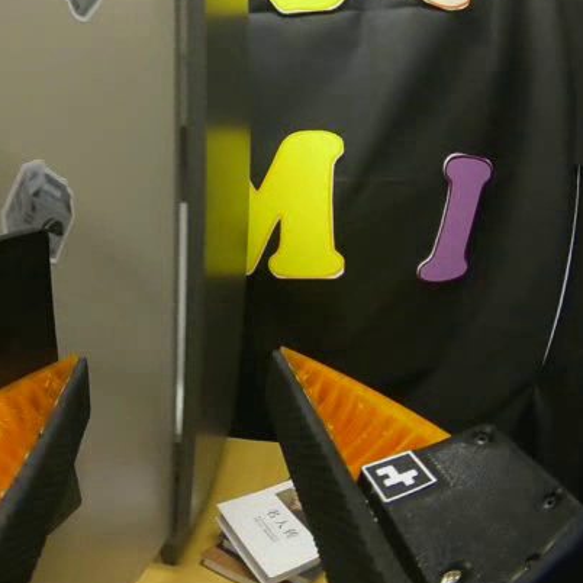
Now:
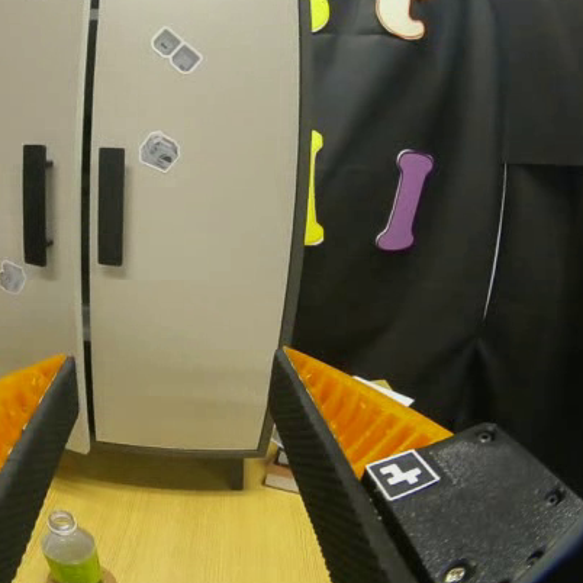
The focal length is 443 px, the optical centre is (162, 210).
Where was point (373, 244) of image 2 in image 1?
[414, 274]
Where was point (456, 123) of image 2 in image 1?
[517, 117]
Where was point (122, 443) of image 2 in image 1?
hidden
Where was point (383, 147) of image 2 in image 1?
[427, 151]
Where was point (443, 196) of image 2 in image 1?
[503, 212]
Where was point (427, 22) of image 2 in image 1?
out of view
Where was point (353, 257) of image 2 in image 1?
[388, 290]
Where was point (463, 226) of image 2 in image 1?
[528, 249]
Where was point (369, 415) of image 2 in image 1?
on the gripper
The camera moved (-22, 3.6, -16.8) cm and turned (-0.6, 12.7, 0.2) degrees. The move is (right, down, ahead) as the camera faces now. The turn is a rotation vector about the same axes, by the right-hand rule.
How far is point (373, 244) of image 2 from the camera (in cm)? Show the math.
Match in image 1: (414, 274)
Lens distortion: too large to triangulate
Estimated depth: about 107.1 cm
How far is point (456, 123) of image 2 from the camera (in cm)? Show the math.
Match in image 1: (517, 117)
Lens distortion: too large to triangulate
Estimated depth: about 101.3 cm
